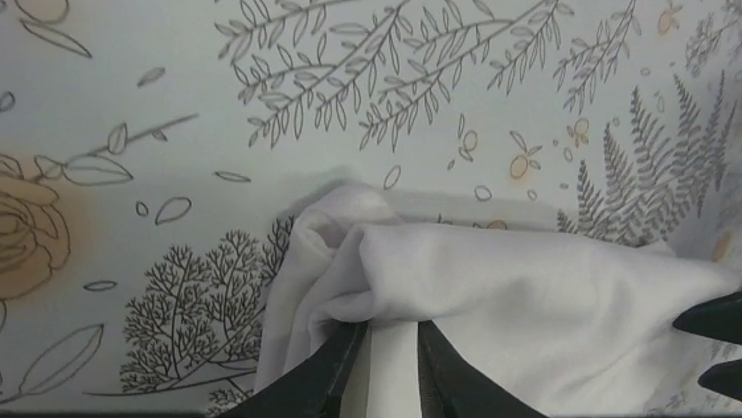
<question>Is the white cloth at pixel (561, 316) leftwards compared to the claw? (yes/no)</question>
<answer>no</answer>
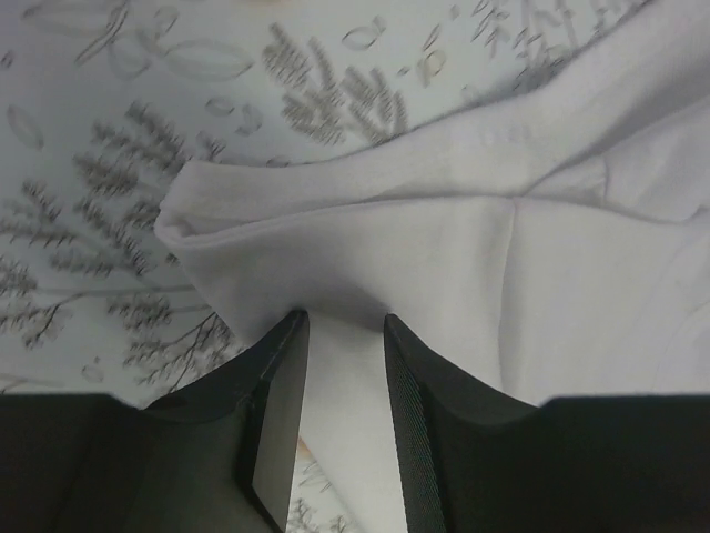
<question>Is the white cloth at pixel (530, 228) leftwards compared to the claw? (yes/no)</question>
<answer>no</answer>
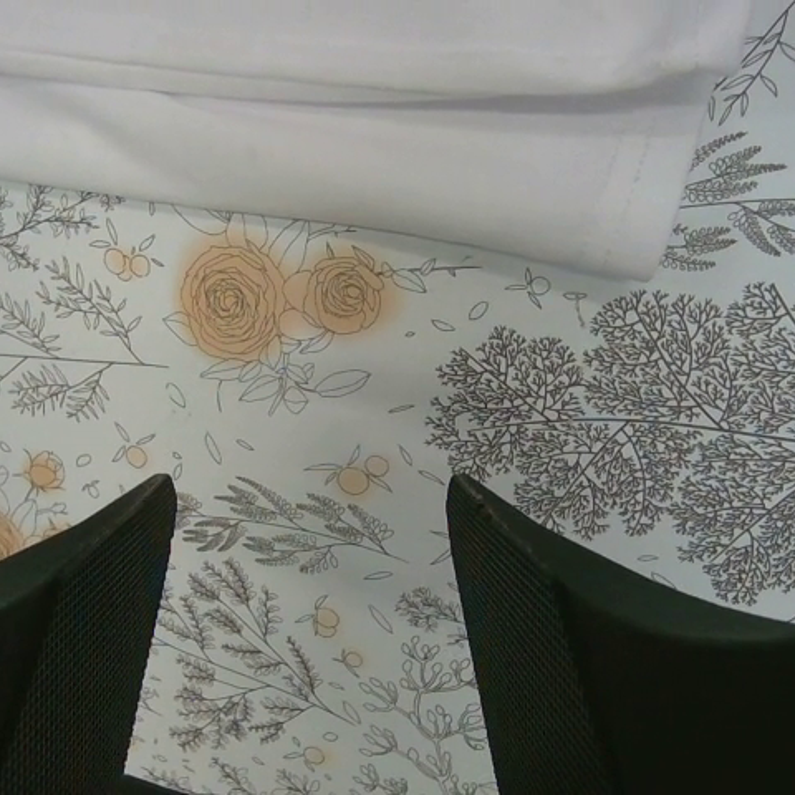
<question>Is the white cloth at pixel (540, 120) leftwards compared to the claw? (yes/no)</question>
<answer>no</answer>
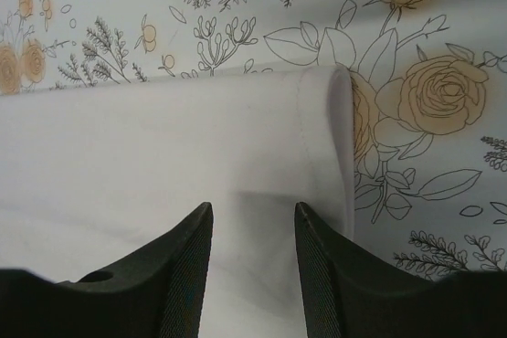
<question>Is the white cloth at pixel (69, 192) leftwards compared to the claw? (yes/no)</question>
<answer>yes</answer>
